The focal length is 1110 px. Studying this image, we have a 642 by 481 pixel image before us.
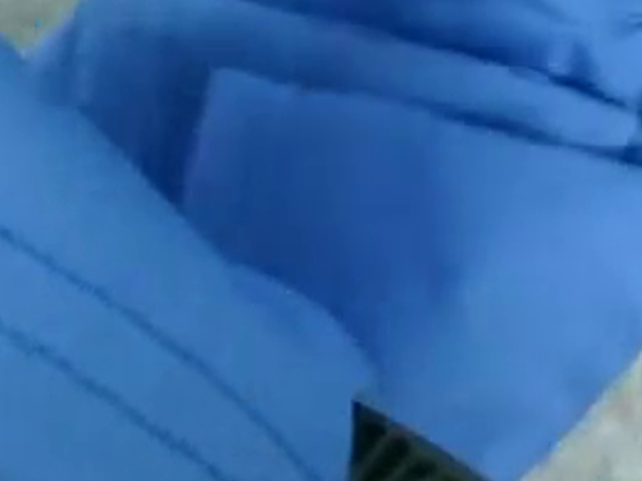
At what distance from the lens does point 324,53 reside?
193mm

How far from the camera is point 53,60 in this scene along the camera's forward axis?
0.20m

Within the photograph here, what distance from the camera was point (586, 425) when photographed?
22.0 centimetres

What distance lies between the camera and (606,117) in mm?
191

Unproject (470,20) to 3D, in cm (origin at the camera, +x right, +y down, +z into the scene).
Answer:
(2.6, -3.8, 19.4)

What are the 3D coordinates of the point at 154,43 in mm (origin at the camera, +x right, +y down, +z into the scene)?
(-29, -34, 193)

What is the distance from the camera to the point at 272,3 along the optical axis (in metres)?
0.20

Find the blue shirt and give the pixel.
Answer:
[304, 176]

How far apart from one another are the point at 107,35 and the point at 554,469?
0.392 ft

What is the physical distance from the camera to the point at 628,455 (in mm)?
220

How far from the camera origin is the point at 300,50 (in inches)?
7.60

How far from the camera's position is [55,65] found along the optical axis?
0.19 metres
